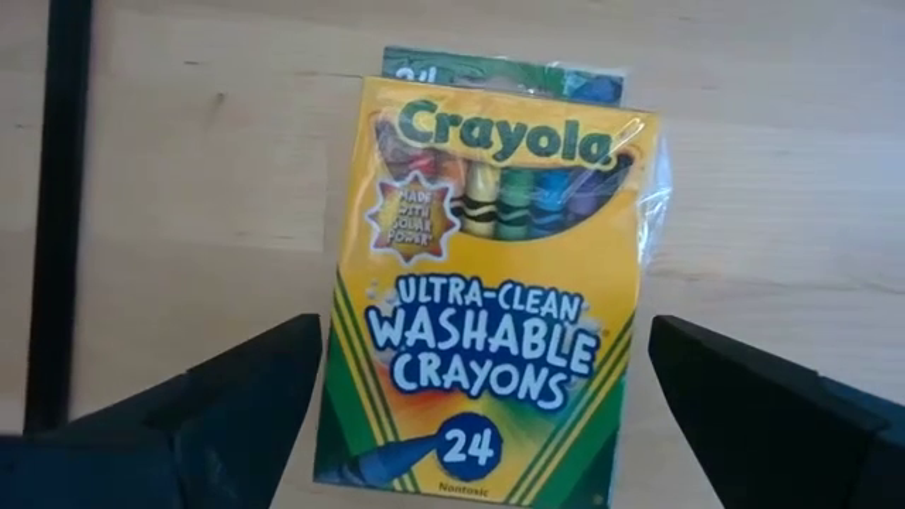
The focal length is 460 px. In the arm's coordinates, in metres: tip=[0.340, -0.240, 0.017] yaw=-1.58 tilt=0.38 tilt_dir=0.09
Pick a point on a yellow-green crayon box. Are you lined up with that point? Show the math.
Yellow-green crayon box: at (488, 290)
Where the gripper would land: (489, 331)
Gap right in the picture ≈ -0.001 m
Gap up in the picture ≈ 0.010 m
Picture right, in the arm's axes = (cos(yaw), sin(yaw)) = (cos(-1.58), sin(-1.58)) = (-0.009, -1.000)
Picture up, in the arm's axes = (-sin(yaw), cos(yaw)) = (1.000, -0.009)
Move = gap right × picture right + gap up × picture up = -0.001 × (-0.009, -1.000) + 0.010 × (1.000, -0.009) = (0.010, 0.001) m
New position = tip + move = (0.340, -0.240) + (0.010, 0.001) = (0.350, -0.239) m
Length of the move = √(0.010² + 0.001²) = 0.010 m
Lined up (within 0.02 m)? 0.010 < 0.02, so yes
